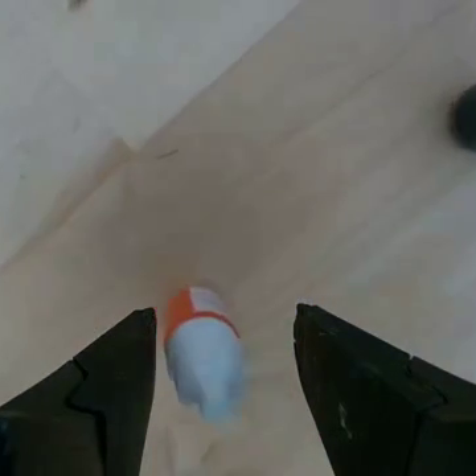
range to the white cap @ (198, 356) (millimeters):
94
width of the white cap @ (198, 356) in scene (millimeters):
16
